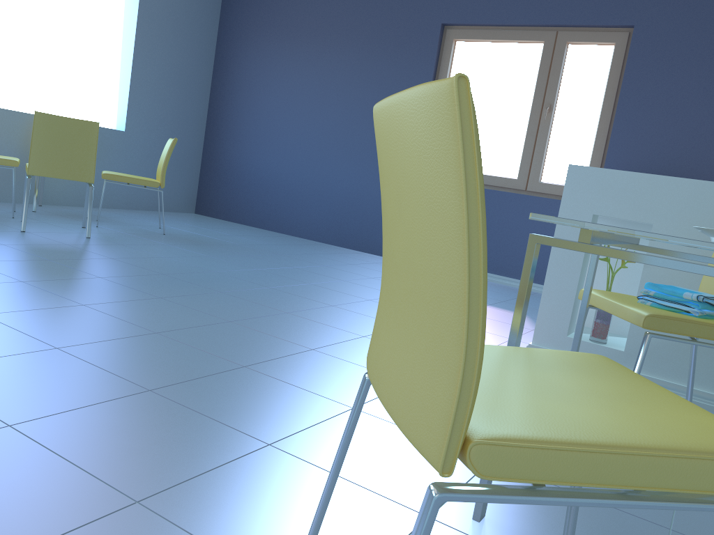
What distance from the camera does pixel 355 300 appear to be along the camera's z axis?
318 centimetres

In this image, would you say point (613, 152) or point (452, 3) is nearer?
point (613, 152)

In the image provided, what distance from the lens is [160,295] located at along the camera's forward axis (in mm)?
2579

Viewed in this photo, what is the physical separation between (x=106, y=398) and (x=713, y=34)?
433 cm

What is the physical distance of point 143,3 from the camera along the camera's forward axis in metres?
5.50

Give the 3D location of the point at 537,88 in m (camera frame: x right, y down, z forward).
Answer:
(1.37, -1.36, 4.70)

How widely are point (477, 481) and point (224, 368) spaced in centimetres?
82

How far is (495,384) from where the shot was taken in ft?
2.55

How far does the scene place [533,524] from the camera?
3.93 ft

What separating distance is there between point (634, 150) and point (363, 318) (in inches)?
105

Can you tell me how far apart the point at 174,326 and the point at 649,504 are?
1792 millimetres

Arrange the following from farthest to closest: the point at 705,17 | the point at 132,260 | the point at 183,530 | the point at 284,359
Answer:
the point at 705,17, the point at 132,260, the point at 284,359, the point at 183,530

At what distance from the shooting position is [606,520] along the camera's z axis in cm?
126

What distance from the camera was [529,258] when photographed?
3.62 feet

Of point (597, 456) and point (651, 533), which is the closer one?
point (597, 456)

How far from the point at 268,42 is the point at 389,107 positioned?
570 centimetres

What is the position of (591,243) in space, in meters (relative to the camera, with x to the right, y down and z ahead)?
(0.40, -0.04, 1.06)

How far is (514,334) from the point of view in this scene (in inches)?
44.2

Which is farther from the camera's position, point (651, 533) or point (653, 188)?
point (653, 188)

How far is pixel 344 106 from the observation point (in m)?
5.54

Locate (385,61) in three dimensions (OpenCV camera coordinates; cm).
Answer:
(24, -177, 531)

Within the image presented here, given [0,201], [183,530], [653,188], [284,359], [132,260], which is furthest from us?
[0,201]

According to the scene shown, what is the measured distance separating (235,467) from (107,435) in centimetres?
28
